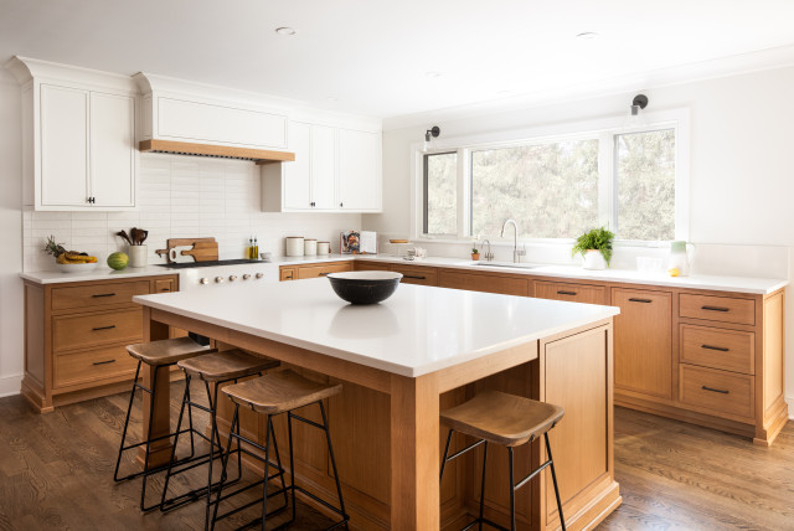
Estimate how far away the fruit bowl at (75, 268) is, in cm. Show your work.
Endpoints: (57, 268), (98, 267)
Actual size ~ 31.3 cm
Size in pixels = sqrt((98 - 57)**2 + (268 - 267)**2) = 41 px
Focal length ~ 560 px
Distance from the camera = focal length * actual size / size in pixels = 560 * 31.3 / 41 = 427.5 cm
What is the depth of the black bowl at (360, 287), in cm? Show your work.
Endpoints: (327, 277), (402, 277)
Actual size ~ 36.3 cm
Size in pixels = 402 - 327 = 75 px
Distance from the camera = focal length * actual size / size in pixels = 560 * 36.3 / 75 = 271.0 cm
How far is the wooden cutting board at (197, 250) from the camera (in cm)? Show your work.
Endpoints: (180, 252), (218, 249)
Actual size ~ 36.6 cm
Size in pixels = sqrt((218 - 180)**2 + (252 - 249)**2) = 38 px
Distance from the camera = focal length * actual size / size in pixels = 560 * 36.6 / 38 = 539.4 cm
